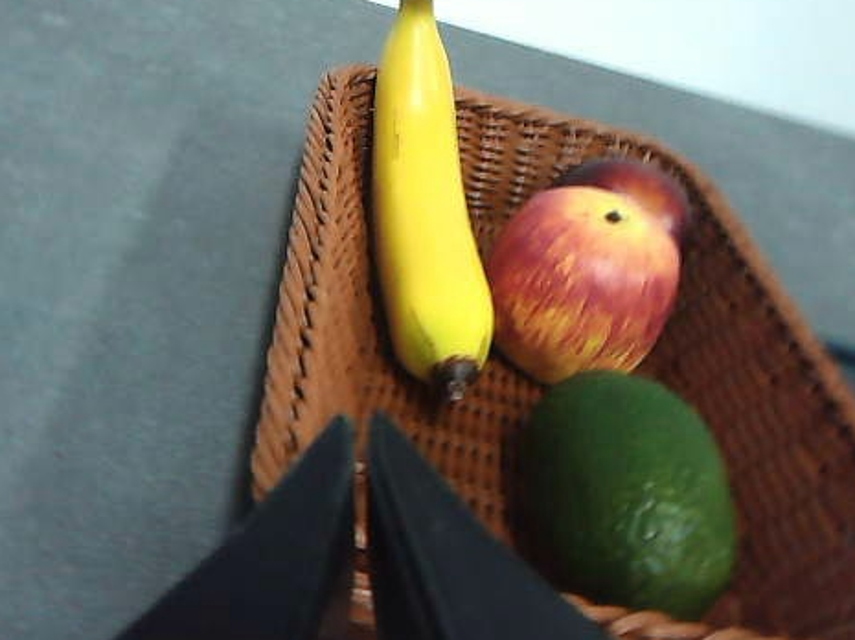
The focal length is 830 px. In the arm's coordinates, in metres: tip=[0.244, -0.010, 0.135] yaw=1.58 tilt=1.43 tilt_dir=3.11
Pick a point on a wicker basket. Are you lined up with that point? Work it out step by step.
Wicker basket: at (313, 258)
Spot straight below the gripper: below the picture
Offset right in the picture ≈ -0.003 m
Offset up in the picture ≈ 0.133 m
Picture right, in the arm's axes = (cos(yaw), sin(yaw)) = (cos(1.58), sin(1.58)) = (-0.009, 1.000)
Picture up, in the arm's axes = (-sin(yaw), cos(yaw)) = (-1.000, -0.009)
Move = offset right * picture right + offset up * picture up = -0.003 * (-0.009, 1.000) + 0.133 * (-1.000, -0.009) = (-0.133, -0.004) m
New position = tip + move = (0.244, -0.010) + (-0.133, -0.004) = (0.111, -0.014) m
Distance to move = sqrt((-0.133)^2 + (-0.004)^2) = 0.133 m
Lined up (within 0.02 m)? 0.133 >= 0.02, so no
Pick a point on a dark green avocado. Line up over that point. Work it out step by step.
Dark green avocado: at (627, 488)
Spot straight below the gripper: below the picture
Offset right in the picture ≈ 0.090 m
Offset up in the picture ≈ 0.070 m
Picture right, in the arm's axes = (cos(yaw), sin(yaw)) = (cos(1.58), sin(1.58)) = (-0.009, 1.000)
Picture up, in the arm's axes = (-sin(yaw), cos(yaw)) = (-1.000, -0.009)
Move = offset right * picture right + offset up * picture up = 0.090 * (-0.009, 1.000) + 0.070 * (-1.000, -0.009) = (-0.071, 0.089) m
New position = tip + move = (0.244, -0.010) + (-0.071, 0.089) = (0.173, 0.079) m
Distance to move = sqrt((-0.071)^2 + 0.089^2) = 0.114 m
Lined up to begin with (within 0.02 m)? 0.114 >= 0.02, so no
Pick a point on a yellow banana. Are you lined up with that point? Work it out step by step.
Yellow banana: at (425, 203)
Spot straight below the gripper: below the picture
Offset right in the picture ≈ 0.040 m
Offset up in the picture ≈ 0.199 m
Picture right, in the arm's axes = (cos(yaw), sin(yaw)) = (cos(1.58), sin(1.58)) = (-0.009, 1.000)
Picture up, in the arm's axes = (-sin(yaw), cos(yaw)) = (-1.000, -0.009)
Move = offset right * picture right + offset up * picture up = 0.040 * (-0.009, 1.000) + 0.199 * (-1.000, -0.009) = (-0.199, 0.038) m
New position = tip + move = (0.244, -0.010) + (-0.199, 0.038) = (0.045, 0.028) m
Distance to move = sqrt((-0.199)^2 + 0.038^2) = 0.203 m
Lined up (within 0.02 m)? 0.203 >= 0.02, so no
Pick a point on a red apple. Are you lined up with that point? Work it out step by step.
Red apple: at (585, 278)
Spot straight below the gripper: below the picture
Offset right in the picture ≈ 0.093 m
Offset up in the picture ≈ 0.156 m
Picture right, in the arm's axes = (cos(yaw), sin(yaw)) = (cos(1.58), sin(1.58)) = (-0.009, 1.000)
Picture up, in the arm's axes = (-sin(yaw), cos(yaw)) = (-1.000, -0.009)
Move = offset right * picture right + offset up * picture up = 0.093 * (-0.009, 1.000) + 0.156 * (-1.000, -0.009) = (-0.157, 0.092) m
New position = tip + move = (0.244, -0.010) + (-0.157, 0.092) = (0.087, 0.082) m
Distance to move = sqrt((-0.157)^2 + 0.092^2) = 0.182 m
Lined up (within 0.02 m)? 0.182 >= 0.02, so no
